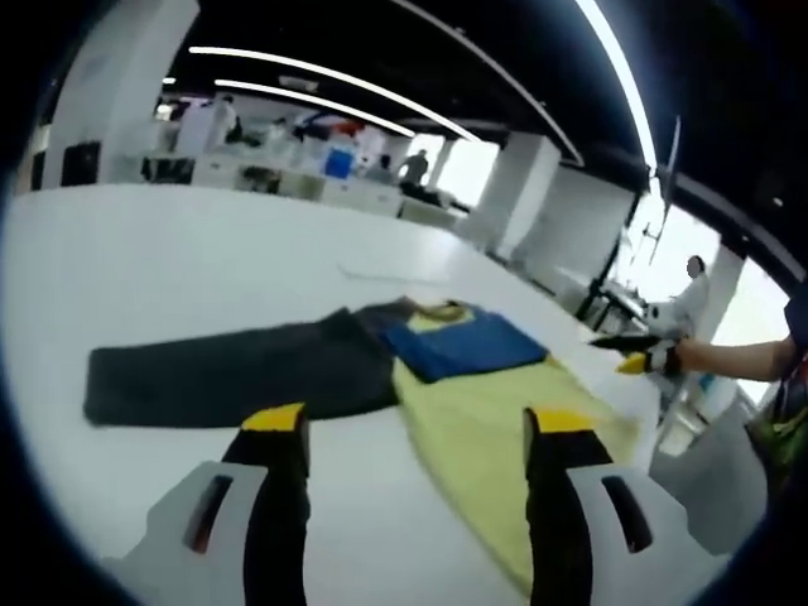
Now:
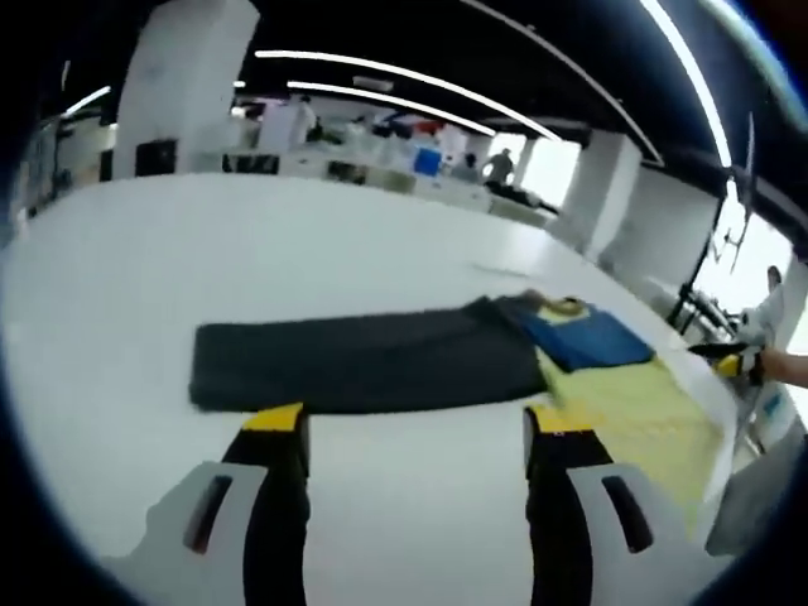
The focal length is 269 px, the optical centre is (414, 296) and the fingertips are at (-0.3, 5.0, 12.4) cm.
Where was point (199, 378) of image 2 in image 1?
[93, 398]
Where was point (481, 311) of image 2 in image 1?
[337, 324]
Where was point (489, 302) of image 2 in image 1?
[348, 314]
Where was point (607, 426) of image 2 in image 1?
[482, 432]
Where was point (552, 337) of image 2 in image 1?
[415, 347]
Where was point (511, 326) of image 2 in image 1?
[368, 338]
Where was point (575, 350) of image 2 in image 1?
[443, 358]
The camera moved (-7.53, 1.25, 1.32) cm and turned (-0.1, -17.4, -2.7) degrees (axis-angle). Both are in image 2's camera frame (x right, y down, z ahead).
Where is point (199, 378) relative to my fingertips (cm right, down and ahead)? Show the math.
Same point in image 1: (93, 398)
Lens distortion: too large to triangulate
Depth by eye ≈ 14.2 cm
Right of the camera ≈ -15.7 cm
Down from the camera ≈ 6.0 cm
Offset = (right, down, depth) - fingertips = (-15.7, 6.0, 14.2) - (-0.3, 5.0, 12.4) = (-15.4, 1.0, 1.8) cm
Between the fingers? no
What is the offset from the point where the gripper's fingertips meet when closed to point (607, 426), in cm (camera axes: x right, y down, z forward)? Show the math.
Same point in image 1: (482, 432)
Lens distortion: too large to triangulate
Depth by eye ≈ 19.1 cm
Right of the camera ≈ 19.2 cm
Down from the camera ≈ 12.9 cm
Offset = (right, down, depth) - fingertips = (19.2, 12.9, 19.1) - (-0.3, 5.0, 12.4) = (19.5, 7.9, 6.7) cm
Between the fingers? no
